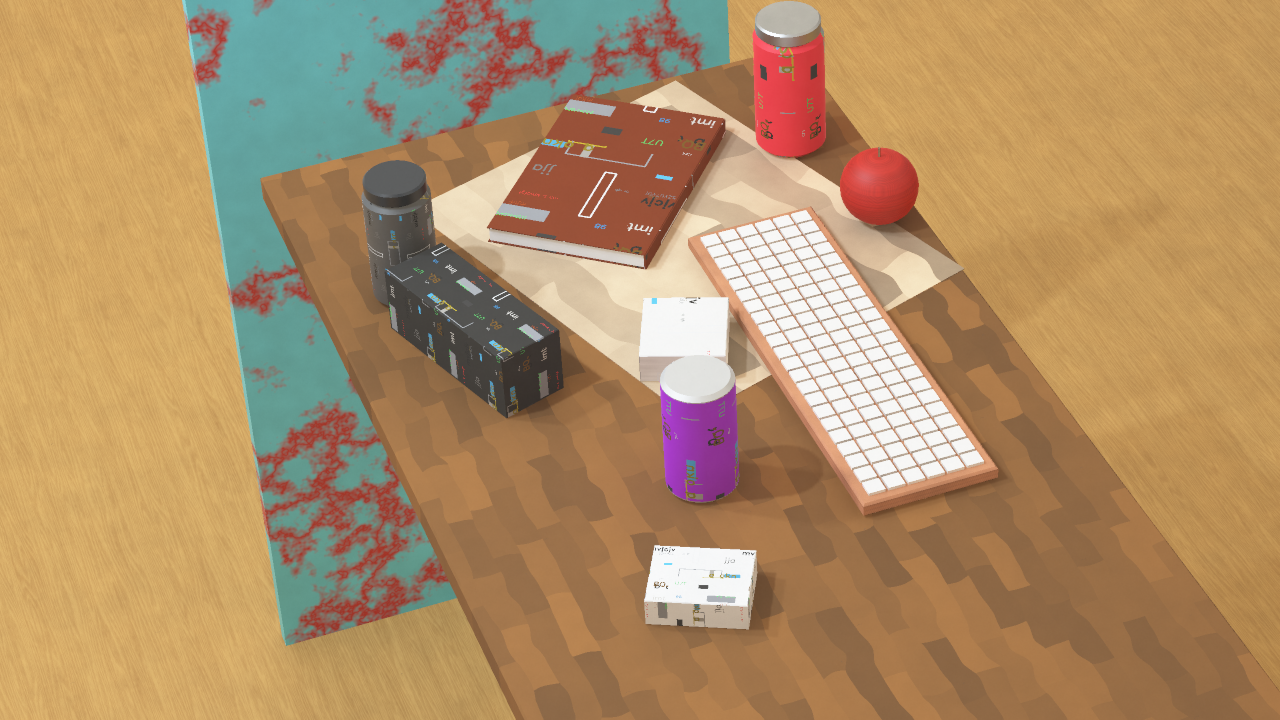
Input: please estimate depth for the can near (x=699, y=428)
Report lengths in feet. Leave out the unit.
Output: 9.6
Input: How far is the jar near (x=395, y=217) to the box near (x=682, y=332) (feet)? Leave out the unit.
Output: 1.0
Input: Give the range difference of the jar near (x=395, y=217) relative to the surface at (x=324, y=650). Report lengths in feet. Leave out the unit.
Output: -3.1
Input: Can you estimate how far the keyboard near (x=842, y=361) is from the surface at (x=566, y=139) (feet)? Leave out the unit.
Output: 1.5
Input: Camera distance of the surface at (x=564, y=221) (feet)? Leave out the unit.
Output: 10.8
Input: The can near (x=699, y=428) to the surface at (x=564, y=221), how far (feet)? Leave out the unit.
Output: 1.4
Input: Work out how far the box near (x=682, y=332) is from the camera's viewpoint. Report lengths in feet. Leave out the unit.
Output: 10.2
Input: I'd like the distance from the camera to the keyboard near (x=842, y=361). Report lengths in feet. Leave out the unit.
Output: 10.2
